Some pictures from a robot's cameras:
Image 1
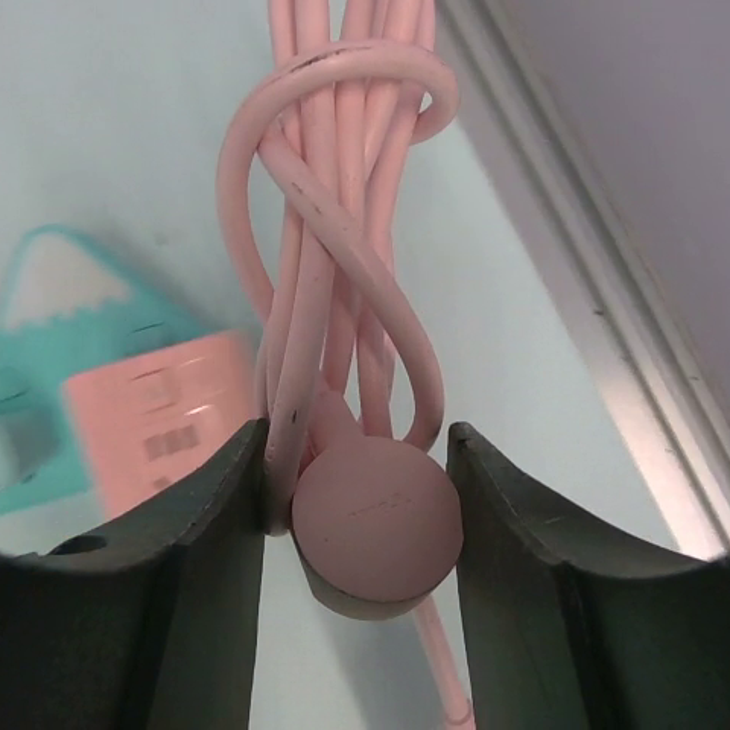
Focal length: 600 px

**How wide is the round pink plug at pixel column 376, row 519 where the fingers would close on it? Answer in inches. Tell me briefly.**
Looks like 1.3 inches.

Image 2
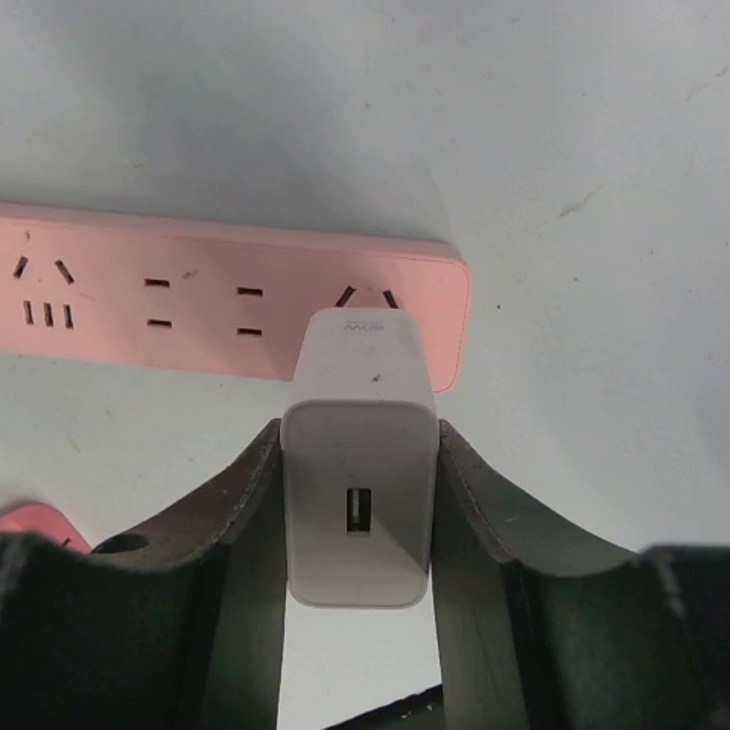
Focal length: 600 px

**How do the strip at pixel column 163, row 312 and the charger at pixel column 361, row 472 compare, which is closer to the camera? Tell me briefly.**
The charger, by the look of it.

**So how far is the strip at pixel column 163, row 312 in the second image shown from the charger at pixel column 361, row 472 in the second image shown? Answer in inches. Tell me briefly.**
Estimated: 3.7 inches.

